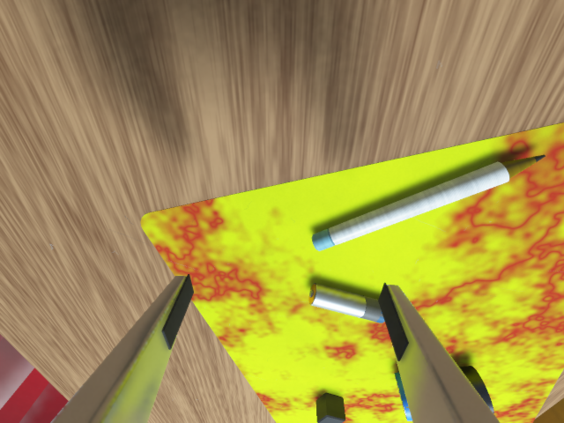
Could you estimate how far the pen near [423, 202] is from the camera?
4.9 inches
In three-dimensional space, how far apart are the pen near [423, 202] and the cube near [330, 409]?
9.0 inches
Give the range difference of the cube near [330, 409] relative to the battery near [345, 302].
3.3 inches
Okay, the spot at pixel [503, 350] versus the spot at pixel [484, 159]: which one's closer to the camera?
the spot at pixel [484, 159]
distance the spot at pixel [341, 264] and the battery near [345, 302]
1.0 inches
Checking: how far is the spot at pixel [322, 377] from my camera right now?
9.6 inches
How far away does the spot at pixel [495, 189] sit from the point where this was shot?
5.1 inches
